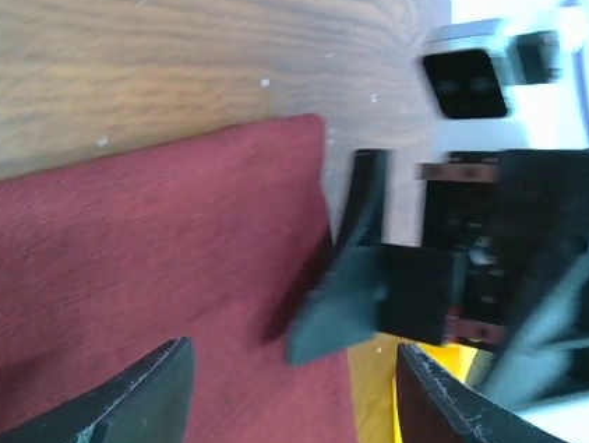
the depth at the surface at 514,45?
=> 24.6 cm
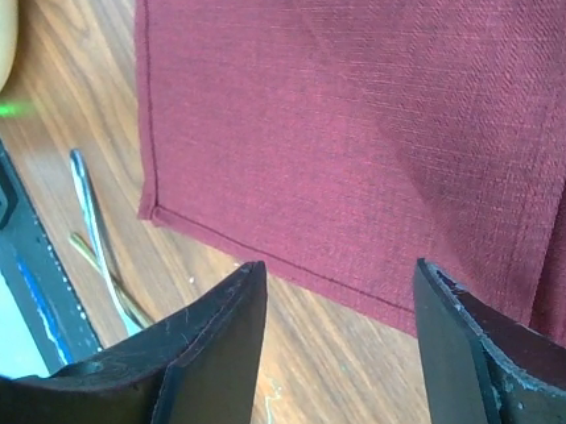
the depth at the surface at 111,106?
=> 34.6 cm
